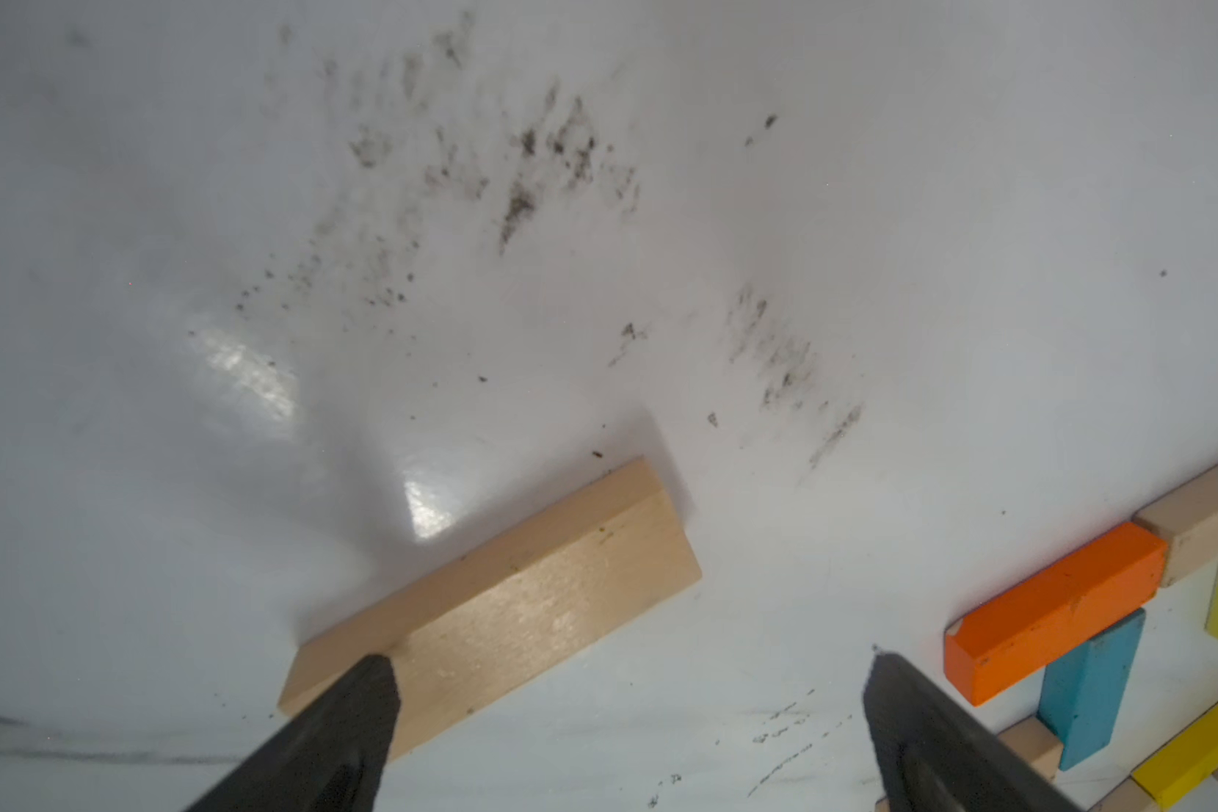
Width of the orange block at (1063, 605) please. Reply in plain English.
=> That'd be about 0.030 meters.
Need to know the nearer one: the teal block at (1083, 684) or the orange block at (1063, 605). Reply in plain English.
=> That would be the orange block.
What is the real-world size of the orange block at (1063, 605) at its longest? Reply in plain English.
=> I make the orange block at (1063, 605) about 0.092 meters.
